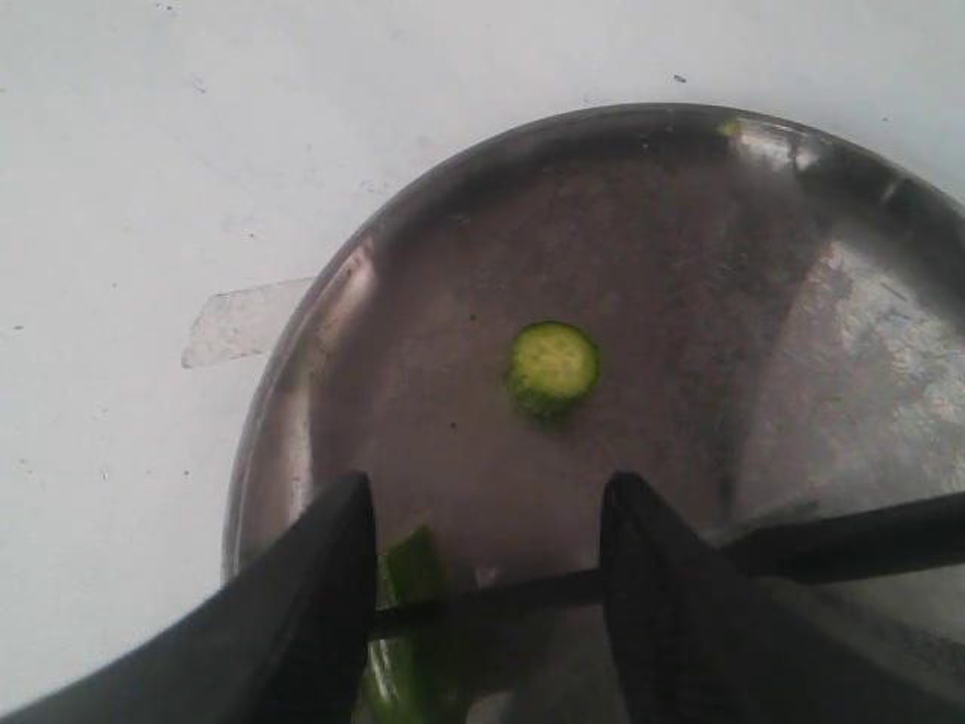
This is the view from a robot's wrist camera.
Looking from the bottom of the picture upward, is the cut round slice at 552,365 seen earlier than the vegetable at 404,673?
No.
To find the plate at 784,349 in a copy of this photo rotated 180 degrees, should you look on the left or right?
Left.
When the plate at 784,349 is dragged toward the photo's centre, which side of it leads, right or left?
Left.
